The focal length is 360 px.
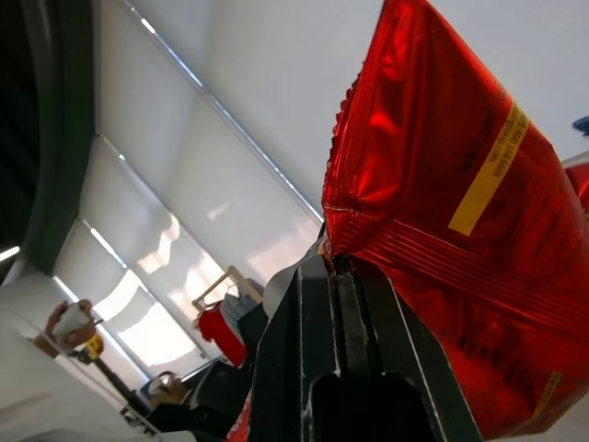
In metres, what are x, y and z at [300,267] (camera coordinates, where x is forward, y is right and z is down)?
(0.081, 0.002, 0.010)

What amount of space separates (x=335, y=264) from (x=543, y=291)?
64mm

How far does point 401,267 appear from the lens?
0.318 ft

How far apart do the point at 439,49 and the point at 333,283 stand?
5.6 centimetres

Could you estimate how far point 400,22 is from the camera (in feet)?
0.258

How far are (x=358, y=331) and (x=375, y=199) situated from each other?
0.033 meters

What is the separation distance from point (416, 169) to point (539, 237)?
0.044 metres

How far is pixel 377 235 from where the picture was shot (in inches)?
3.65

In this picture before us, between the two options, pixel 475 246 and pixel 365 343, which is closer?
pixel 365 343

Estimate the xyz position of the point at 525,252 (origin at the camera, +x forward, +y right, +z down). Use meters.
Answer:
(0.100, 0.065, 0.009)

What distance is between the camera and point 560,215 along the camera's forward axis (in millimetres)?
100

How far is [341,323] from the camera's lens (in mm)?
71

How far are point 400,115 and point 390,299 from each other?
0.134ft

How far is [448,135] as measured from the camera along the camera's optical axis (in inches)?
3.33

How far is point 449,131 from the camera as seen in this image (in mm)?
84

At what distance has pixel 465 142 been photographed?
86 mm

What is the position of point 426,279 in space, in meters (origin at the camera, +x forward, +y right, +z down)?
(0.099, 0.037, 0.016)

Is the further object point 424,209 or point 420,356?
point 424,209

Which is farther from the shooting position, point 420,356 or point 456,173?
point 456,173

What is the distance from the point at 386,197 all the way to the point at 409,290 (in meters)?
0.030

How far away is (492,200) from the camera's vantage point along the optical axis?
3.70 inches
